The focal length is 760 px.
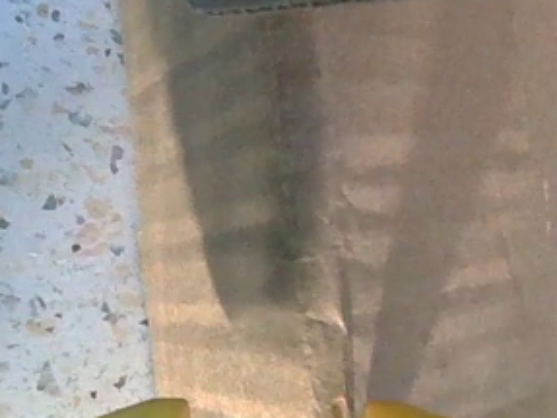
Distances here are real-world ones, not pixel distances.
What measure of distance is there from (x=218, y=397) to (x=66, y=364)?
28 millimetres

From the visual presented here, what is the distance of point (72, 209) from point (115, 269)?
0.042 feet

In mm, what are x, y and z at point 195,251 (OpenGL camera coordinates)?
(-13, -7, -119)

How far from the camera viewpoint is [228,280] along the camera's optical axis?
0.113 meters

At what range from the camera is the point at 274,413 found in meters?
0.107

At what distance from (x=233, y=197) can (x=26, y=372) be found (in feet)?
0.151

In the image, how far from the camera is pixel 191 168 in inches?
4.70

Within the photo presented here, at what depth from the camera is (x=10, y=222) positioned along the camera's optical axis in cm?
12.5

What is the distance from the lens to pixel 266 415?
4.25 inches

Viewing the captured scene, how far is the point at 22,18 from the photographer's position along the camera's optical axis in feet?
0.422

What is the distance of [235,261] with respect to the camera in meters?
0.112

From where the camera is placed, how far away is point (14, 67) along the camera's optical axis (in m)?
0.127

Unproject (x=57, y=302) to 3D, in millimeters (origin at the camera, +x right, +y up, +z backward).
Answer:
(-37, -15, -127)

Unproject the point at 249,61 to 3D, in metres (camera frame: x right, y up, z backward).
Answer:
(-0.004, 0.021, -0.108)

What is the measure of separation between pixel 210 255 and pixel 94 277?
26 millimetres

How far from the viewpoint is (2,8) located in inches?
5.02
